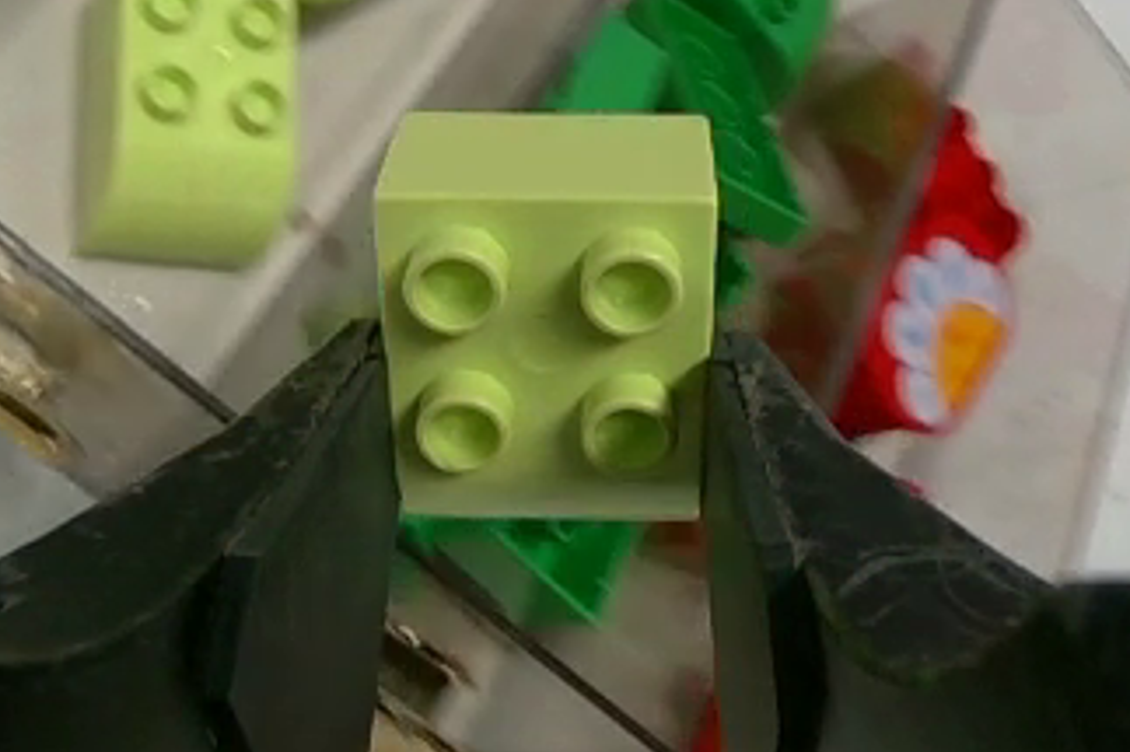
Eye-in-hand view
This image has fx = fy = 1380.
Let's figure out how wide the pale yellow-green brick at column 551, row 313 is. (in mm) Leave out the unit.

32

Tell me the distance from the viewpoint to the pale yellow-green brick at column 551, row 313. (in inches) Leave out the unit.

5.2

